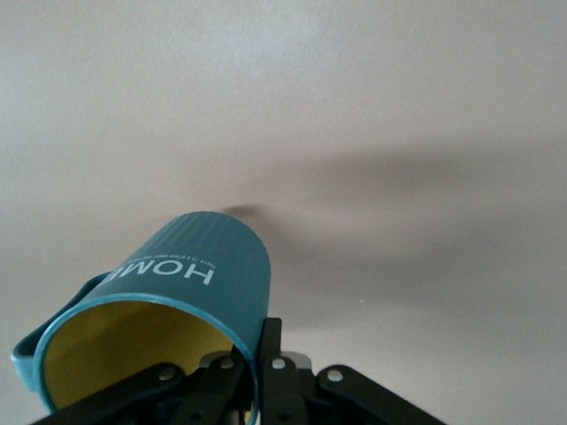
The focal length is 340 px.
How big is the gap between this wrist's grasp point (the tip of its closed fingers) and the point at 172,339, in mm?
62

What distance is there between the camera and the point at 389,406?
0.311 feet

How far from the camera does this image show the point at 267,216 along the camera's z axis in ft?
0.790

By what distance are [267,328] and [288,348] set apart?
5.65 inches

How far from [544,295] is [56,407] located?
285 mm

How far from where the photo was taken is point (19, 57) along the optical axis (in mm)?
225

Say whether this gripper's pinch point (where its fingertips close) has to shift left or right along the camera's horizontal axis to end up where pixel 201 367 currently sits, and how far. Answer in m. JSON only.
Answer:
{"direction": "left", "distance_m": 0.019}

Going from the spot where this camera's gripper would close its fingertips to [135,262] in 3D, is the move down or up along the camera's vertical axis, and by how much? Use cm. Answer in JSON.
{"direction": "up", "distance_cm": 4.1}

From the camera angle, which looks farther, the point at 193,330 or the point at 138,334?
the point at 193,330

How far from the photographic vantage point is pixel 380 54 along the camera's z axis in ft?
0.654

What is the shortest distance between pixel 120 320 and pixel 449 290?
0.693 feet

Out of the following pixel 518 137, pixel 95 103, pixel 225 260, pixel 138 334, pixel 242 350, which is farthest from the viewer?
pixel 95 103

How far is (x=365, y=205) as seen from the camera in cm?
23.0

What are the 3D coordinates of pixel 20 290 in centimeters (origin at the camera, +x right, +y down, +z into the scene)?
(-22.7, 6.6, 29.0)

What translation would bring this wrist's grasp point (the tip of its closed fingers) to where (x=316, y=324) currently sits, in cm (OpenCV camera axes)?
(3.5, 2.6, 10.1)

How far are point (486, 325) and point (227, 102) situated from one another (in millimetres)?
240

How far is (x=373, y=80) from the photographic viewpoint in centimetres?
20.4

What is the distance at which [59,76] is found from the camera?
0.226m

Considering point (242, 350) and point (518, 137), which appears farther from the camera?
point (518, 137)

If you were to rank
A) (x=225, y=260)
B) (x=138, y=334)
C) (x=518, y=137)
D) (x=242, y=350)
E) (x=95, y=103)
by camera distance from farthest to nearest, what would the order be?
(x=95, y=103)
(x=518, y=137)
(x=138, y=334)
(x=225, y=260)
(x=242, y=350)

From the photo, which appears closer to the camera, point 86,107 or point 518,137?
point 518,137

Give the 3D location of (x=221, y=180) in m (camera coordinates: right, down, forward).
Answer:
(-0.044, -0.023, 0.236)

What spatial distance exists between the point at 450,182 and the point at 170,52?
0.641 feet

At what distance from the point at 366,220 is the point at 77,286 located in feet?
0.780

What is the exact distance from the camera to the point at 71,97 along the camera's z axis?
0.230 meters

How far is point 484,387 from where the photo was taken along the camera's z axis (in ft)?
0.867

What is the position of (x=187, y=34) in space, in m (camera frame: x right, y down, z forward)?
(-0.060, -0.111, 0.209)
